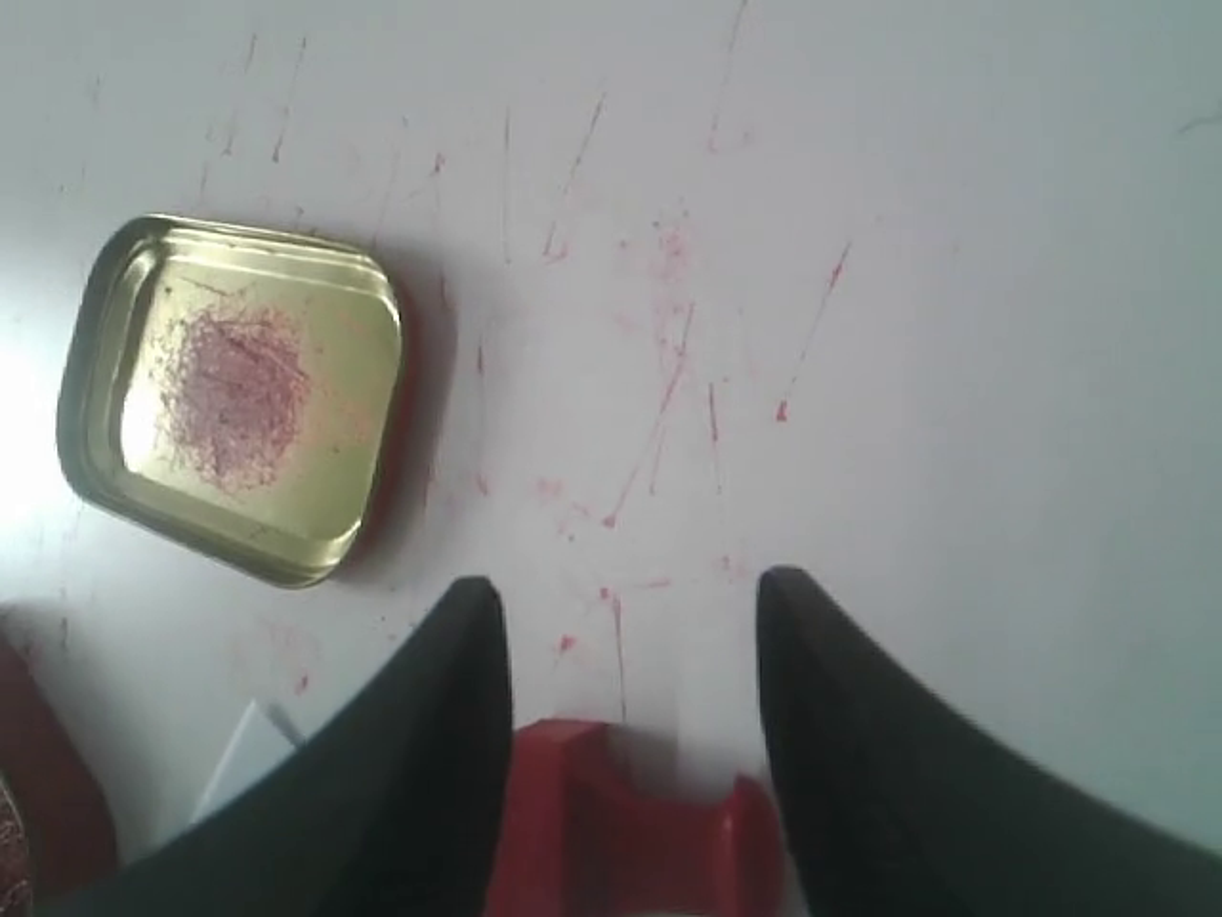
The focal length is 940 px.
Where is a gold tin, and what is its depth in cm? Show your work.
Location: (235, 373)
Opposite edges: (186, 545), (274, 232)
Apparent size = √((274 - 186)² + (545 - 232)²) = 325 px
Physical size ≈ 8.6 cm
Distance = focal length · physical size / apparent size = 940 · 8.6 / 325 = 24.9 cm
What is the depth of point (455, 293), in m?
0.226
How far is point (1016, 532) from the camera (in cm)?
15.8
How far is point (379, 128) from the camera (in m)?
0.245
